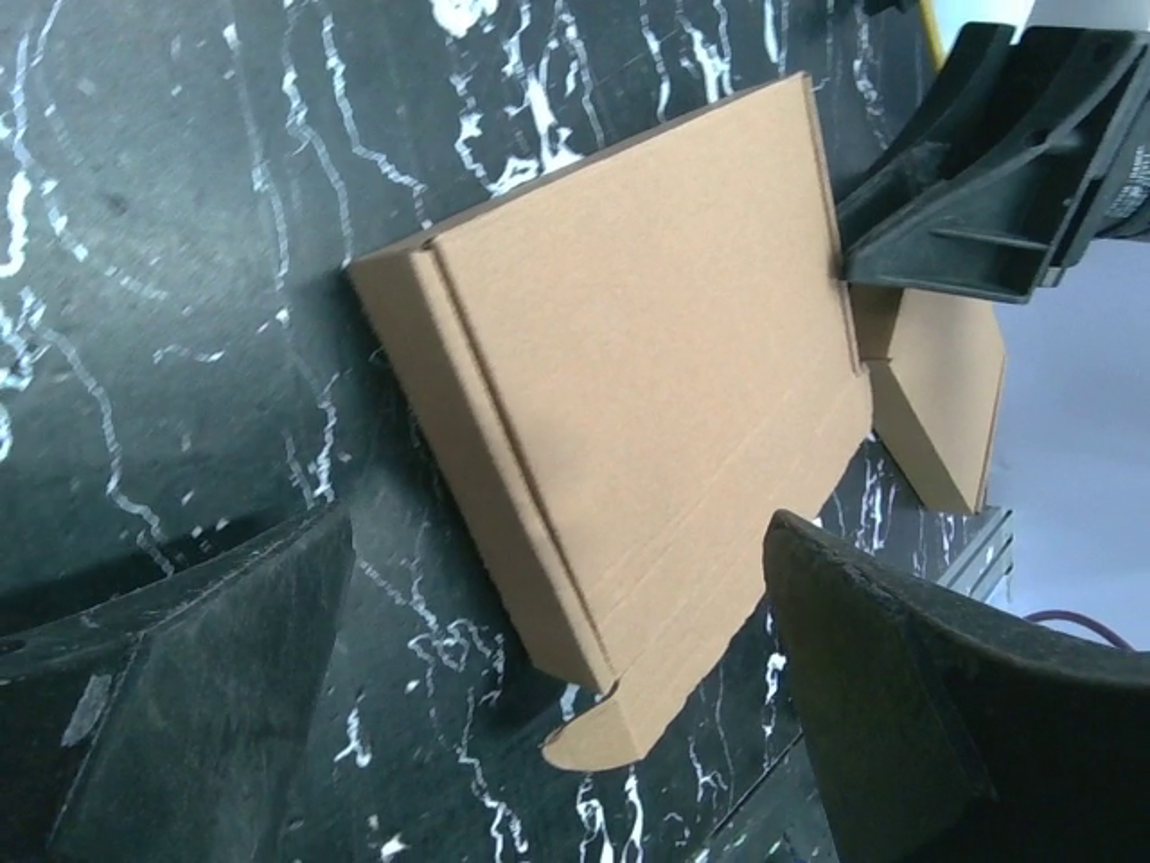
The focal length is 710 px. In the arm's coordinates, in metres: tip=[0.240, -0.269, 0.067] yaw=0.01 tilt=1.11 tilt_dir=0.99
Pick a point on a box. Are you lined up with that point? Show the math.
Box: at (620, 342)
Where the gripper would land, going straight down: (406, 503)
Gap right in the image ≈ 0.044 m
Gap up in the image ≈ 0.043 m
Image right, in the arm's axes = (cos(yaw), sin(yaw)) = (cos(0.01), sin(0.01)) = (1.000, 0.010)
Image up, in the arm's axes = (-sin(yaw), cos(yaw)) = (-0.010, 1.000)
Move = gap right * image right + gap up * image up = 0.044 * (1.000, 0.010) + 0.043 * (-0.010, 1.000) = (0.044, 0.043) m
Target = tip + move = (0.240, -0.269) + (0.044, 0.043) = (0.284, -0.226) m
Length of the move = sqrt(0.044^2 + 0.043^2) = 0.062 m
Lined up (within 0.02 m)? 0.062 >= 0.02, so no
